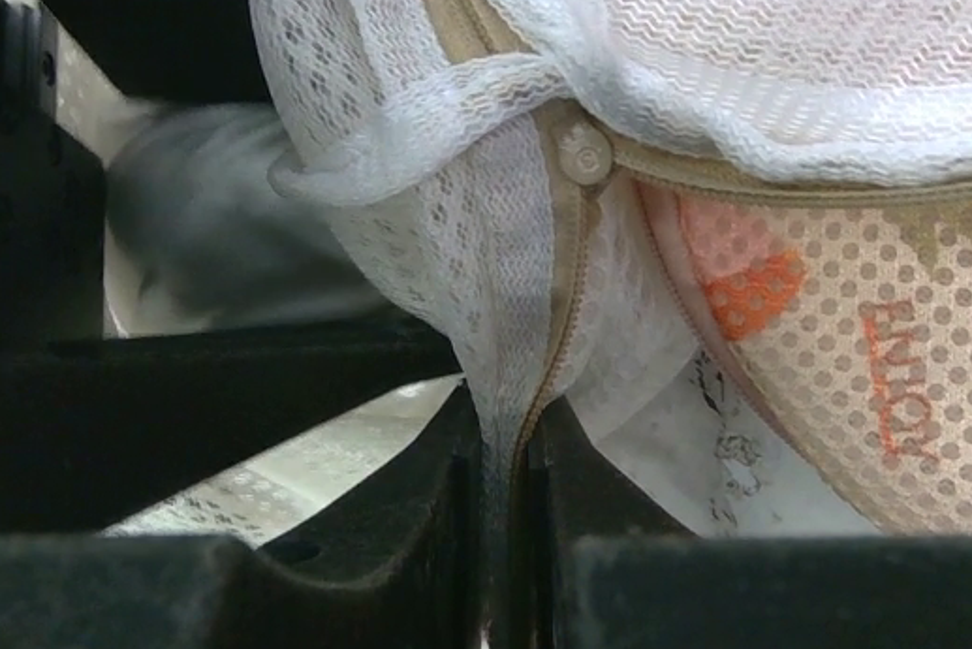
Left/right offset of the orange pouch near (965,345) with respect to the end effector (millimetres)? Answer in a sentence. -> In the left-right direction, the orange pouch near (965,345) is displaced from the claw by 58 mm right.
